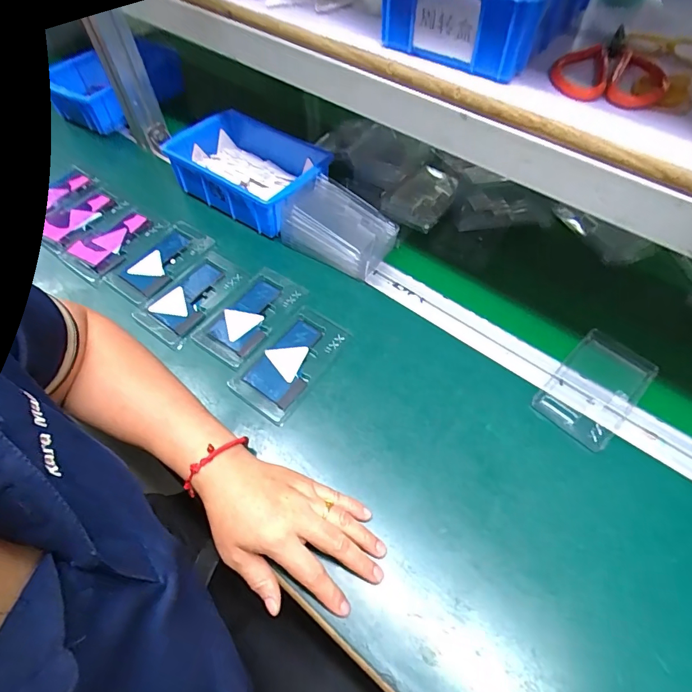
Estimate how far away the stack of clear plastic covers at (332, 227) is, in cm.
54.6
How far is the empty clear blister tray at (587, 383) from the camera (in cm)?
44.9
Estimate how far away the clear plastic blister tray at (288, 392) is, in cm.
46.8
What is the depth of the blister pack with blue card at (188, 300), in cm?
52.1
